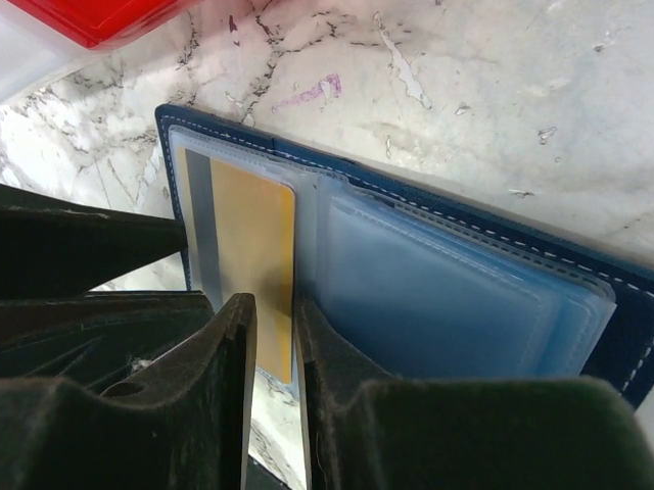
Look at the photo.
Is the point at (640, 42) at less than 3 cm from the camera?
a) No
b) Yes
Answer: a) No
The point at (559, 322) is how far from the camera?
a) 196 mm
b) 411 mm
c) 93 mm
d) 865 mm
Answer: c) 93 mm
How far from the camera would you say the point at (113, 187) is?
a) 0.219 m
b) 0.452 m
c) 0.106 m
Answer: a) 0.219 m
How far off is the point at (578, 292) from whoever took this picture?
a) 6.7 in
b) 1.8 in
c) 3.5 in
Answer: c) 3.5 in
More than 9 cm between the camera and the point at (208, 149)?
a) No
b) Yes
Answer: b) Yes
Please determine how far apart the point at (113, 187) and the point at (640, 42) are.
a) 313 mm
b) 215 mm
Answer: b) 215 mm
